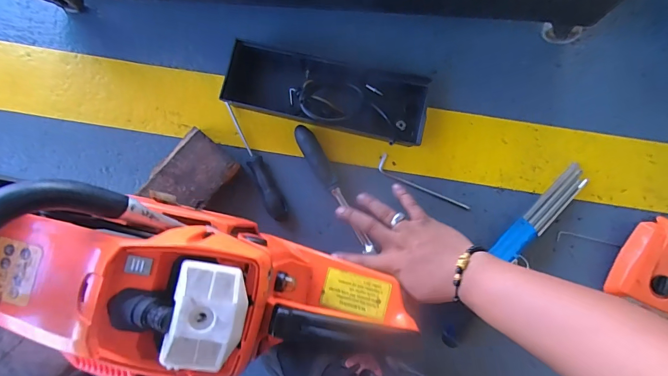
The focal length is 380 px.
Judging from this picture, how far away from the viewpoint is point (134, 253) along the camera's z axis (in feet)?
0.997

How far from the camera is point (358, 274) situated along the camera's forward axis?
1.453 ft

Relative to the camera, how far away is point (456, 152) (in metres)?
0.553

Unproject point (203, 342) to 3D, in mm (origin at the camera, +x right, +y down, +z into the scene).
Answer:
(-104, 123, 302)

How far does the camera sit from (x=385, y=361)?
1.523ft

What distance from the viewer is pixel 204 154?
1.662ft

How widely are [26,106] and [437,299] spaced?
24.80 inches

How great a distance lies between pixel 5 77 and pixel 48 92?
7.2cm

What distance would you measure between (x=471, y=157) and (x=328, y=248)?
0.247 m

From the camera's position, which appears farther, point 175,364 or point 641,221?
point 641,221

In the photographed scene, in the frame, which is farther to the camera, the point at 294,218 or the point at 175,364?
the point at 294,218

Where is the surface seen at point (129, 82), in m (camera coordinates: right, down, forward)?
(-0.302, -0.155, 0.558)

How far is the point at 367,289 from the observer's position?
0.440 m

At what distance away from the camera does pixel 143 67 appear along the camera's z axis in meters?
0.560

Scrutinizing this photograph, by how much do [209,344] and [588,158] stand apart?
553 millimetres

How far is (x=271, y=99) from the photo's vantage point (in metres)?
0.548

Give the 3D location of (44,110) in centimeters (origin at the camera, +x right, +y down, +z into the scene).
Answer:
(-42.2, -11.3, 55.2)

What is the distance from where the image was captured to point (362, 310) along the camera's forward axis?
0.437 meters

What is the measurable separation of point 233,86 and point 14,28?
0.359 m

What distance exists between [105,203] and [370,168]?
0.341 metres
